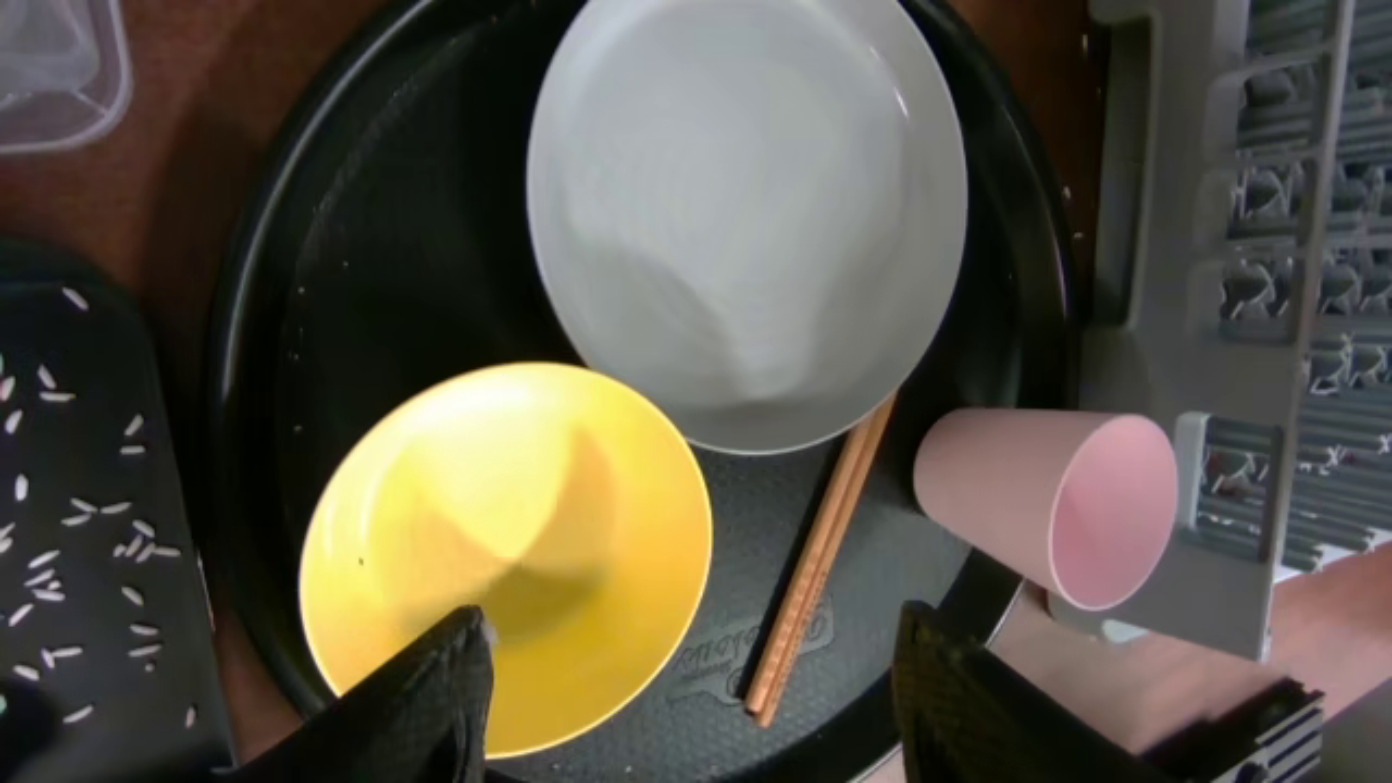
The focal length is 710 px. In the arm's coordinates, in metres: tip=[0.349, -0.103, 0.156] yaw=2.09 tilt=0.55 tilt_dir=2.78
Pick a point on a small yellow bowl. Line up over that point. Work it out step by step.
Small yellow bowl: pixel (514, 501)
Spot straight below the gripper: (484, 441)
Offset right in the image ≈ 0.010 m
Offset up in the image ≈ -0.022 m
Image right, in the arm's axes = (cos(yaw), sin(yaw)) = (cos(2.09), sin(2.09)) = (-0.496, 0.868)
Image up, in the arm's axes = (-sin(yaw), cos(yaw)) = (-0.868, -0.496)
Move = offset right × image right + offset up × image up = 0.010 × (-0.496, 0.868) + (-0.022) × (-0.868, -0.496) = (0.014, 0.020) m
Goal = tip + move = (0.349, -0.103) + (0.014, 0.020) = (0.363, -0.083) m
Length of the move = √(0.014² + 0.020²) = 0.024 m
Lined up before moving (within 0.02 m)? 0.024 ≥ 0.02, so no
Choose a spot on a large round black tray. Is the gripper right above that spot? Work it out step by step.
Large round black tray: pixel (379, 296)
Spot straight below the gripper: (484, 441)
Offset right in the image ≈ -0.032 m
Offset up in the image ≈ 0.049 m
Image right, in the arm's axes = (cos(yaw), sin(yaw)) = (cos(2.09), sin(2.09)) = (-0.496, 0.868)
Image up, in the arm's axes = (-sin(yaw), cos(yaw)) = (-0.868, -0.496)
Move = offset right × image right + offset up × image up = -0.032 × (-0.496, 0.868) + 0.049 × (-0.868, -0.496) = (-0.027, -0.052) m
Goal = tip + move = (0.349, -0.103) + (-0.027, -0.052) = (0.322, -0.155) m
Length of the move = √((-0.027)² + (-0.052)²) = 0.059 m
Lined up (within 0.02 m)? 0.059 ≥ 0.02, so no
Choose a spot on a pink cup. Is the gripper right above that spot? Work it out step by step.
Pink cup: pixel (1047, 481)
Spot straight below the gripper: (484, 441)
Offset right in the image ≈ 0.187 m
Offset up in the image ≈ -0.015 m
Image right, in the arm's axes = (cos(yaw), sin(yaw)) = (cos(2.09), sin(2.09)) = (-0.496, 0.868)
Image up, in the arm's axes = (-sin(yaw), cos(yaw)) = (-0.868, -0.496)
Move = offset right × image right + offset up × image up = 0.187 × (-0.496, 0.868) + (-0.015) × (-0.868, -0.496) = (-0.080, 0.170) m
Goal = tip + move = (0.349, -0.103) + (-0.080, 0.170) = (0.269, 0.067) m
Length of the move = √((-0.080)² + 0.170²) = 0.188 m
Lined up (within 0.02 m)? 0.188 ≥ 0.02, so no
